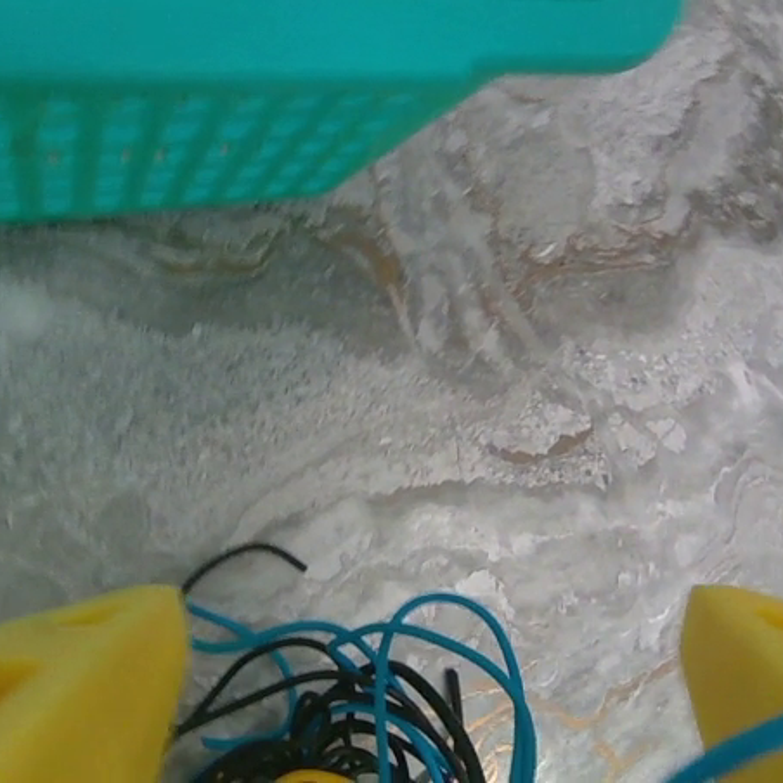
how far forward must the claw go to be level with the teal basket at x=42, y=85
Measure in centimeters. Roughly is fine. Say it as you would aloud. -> one centimetre
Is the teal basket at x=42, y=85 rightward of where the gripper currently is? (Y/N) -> N
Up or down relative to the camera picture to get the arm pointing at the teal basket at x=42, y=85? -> up
